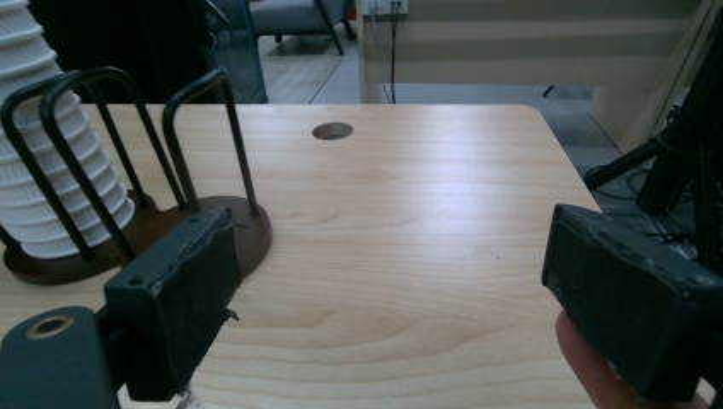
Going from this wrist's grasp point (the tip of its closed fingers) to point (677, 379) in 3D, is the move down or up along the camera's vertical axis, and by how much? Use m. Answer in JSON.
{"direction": "down", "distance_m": 0.022}

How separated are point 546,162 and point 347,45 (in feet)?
10.978

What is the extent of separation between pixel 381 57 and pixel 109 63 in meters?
0.984

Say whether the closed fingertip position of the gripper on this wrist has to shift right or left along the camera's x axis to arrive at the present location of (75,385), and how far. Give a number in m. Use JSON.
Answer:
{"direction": "left", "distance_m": 0.045}

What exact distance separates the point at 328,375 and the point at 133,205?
0.228 m

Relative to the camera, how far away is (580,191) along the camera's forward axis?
32.1cm

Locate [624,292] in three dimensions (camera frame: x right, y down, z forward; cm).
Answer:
(4.8, 1.6, 6.6)

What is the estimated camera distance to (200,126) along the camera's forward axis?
476mm

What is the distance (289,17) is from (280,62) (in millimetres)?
350

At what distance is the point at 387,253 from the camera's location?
10.74 inches

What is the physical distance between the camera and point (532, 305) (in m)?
0.229

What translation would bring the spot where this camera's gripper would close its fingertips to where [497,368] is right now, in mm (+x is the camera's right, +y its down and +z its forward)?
(64, 82, 85)

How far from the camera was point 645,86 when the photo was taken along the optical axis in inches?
56.05

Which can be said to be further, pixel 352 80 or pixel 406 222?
pixel 352 80

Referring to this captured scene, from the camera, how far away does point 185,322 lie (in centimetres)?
7.0

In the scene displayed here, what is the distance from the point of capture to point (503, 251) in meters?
0.268

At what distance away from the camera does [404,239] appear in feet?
0.929

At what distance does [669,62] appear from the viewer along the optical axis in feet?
4.458

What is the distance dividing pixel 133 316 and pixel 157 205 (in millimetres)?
312

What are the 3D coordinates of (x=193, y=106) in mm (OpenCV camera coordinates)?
(-243, -142, 538)

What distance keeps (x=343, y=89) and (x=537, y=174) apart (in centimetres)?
223.4

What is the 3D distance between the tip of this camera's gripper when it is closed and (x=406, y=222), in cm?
18.9

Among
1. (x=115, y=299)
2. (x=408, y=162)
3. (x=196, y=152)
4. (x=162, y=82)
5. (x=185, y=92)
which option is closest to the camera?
(x=115, y=299)

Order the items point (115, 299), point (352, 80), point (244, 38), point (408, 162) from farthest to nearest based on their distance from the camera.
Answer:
point (352, 80), point (244, 38), point (408, 162), point (115, 299)

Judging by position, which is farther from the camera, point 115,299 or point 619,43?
point 619,43

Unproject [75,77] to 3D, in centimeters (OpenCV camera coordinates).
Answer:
(-16.4, -7.3, 21.2)

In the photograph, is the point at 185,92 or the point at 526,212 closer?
the point at 185,92
